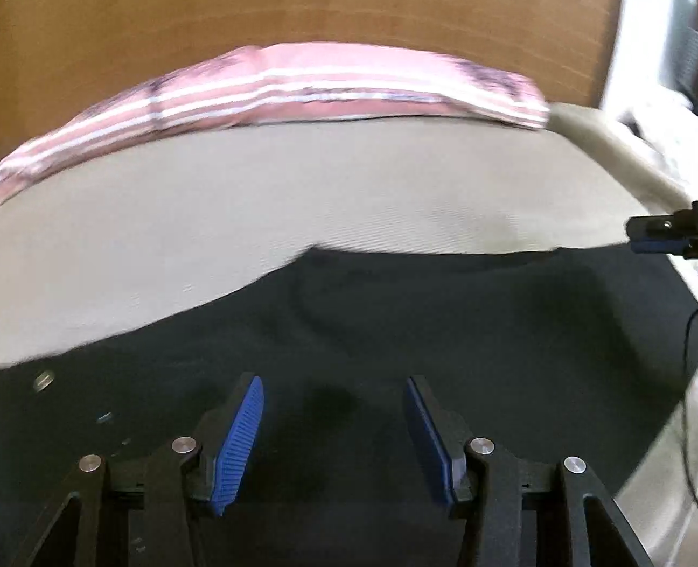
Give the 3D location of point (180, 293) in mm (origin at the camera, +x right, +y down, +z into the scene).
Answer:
(-118, 6, 213)

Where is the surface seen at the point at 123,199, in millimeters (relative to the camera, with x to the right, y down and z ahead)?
(-231, -89, 277)

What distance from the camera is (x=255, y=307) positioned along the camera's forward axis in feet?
0.626

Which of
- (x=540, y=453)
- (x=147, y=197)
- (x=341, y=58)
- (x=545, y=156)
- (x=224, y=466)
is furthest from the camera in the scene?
(x=545, y=156)

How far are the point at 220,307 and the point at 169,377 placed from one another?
53 mm

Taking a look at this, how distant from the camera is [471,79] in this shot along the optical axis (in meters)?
0.450

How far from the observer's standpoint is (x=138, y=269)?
223mm

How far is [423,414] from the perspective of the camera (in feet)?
0.303

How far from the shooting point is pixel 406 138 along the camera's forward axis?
1.325 feet

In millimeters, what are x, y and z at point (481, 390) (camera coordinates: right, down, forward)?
(79, 62, 178)

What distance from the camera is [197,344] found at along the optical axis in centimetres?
17.1

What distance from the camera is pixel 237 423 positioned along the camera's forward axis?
85mm

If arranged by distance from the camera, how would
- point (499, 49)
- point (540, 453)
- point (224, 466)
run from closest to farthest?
point (224, 466) < point (540, 453) < point (499, 49)

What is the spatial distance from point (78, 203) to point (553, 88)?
0.955 m

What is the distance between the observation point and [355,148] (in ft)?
1.200

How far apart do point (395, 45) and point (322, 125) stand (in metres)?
0.292

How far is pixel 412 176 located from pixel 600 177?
43.5 centimetres

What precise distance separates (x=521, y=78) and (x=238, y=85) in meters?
0.539

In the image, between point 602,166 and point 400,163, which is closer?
point 400,163

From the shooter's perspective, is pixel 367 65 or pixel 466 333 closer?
pixel 466 333

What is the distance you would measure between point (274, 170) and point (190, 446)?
296mm

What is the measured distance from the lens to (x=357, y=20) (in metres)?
0.455

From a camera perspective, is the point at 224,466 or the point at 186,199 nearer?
the point at 224,466
